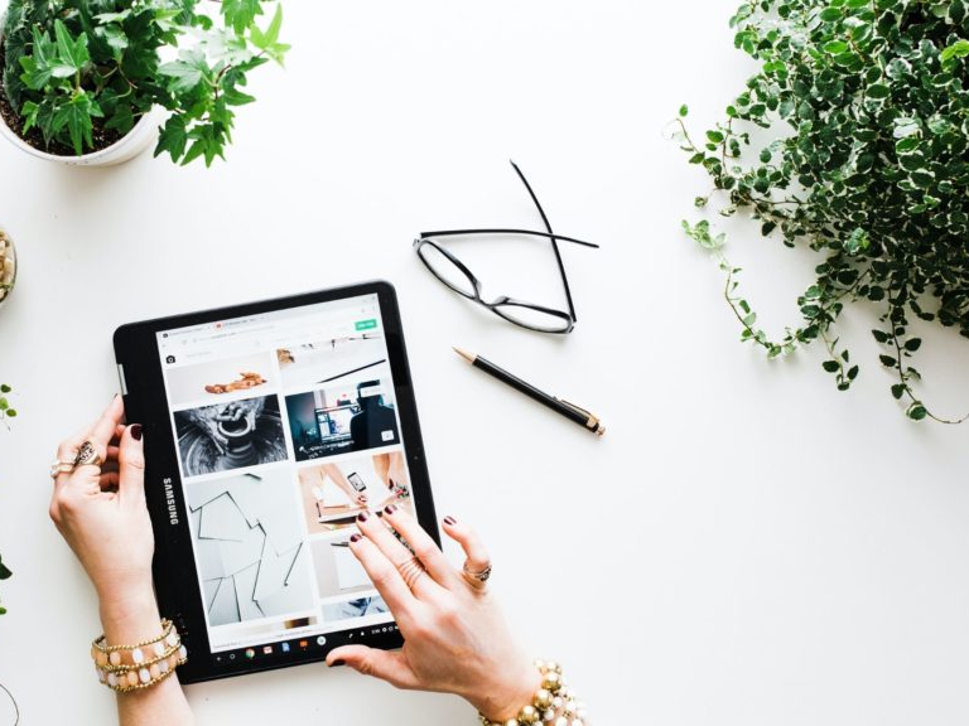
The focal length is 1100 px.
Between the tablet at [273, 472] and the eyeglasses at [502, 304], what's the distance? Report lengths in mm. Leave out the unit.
224
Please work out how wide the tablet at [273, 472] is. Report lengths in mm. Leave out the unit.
218
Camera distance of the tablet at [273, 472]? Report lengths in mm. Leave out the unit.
858
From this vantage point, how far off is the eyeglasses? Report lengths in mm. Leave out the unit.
867
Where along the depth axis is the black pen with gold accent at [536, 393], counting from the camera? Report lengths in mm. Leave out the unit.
861
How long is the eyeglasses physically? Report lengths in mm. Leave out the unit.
136
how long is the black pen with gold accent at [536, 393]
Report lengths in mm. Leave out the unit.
134
